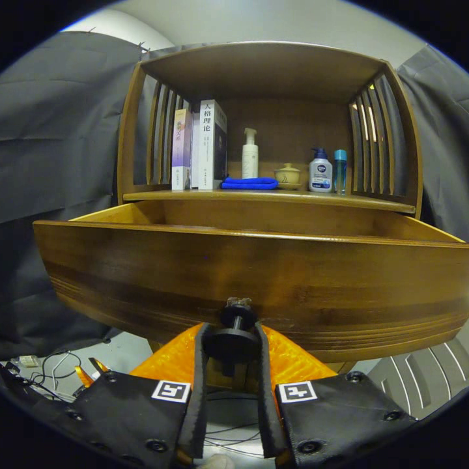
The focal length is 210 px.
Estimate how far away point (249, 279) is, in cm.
15.5
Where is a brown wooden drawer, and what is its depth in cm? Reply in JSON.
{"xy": [265, 281], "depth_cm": 15.4}
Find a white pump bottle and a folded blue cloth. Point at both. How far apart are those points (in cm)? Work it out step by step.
White pump bottle: at (250, 154), depth ≈ 51.9 cm
Folded blue cloth: at (250, 184), depth ≈ 49.0 cm
Offset across the image ≈ 10.7 cm
Depth offset = 51.9 − 49.0 = 2.9 cm
Straight-line distance = √(offset across the image² + depth offset²) = √(10.7² + 2.9²) = 11.1 cm
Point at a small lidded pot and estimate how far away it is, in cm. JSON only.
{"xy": [286, 176], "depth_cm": 52.8}
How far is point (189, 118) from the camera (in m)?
0.437
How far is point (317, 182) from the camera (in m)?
0.520
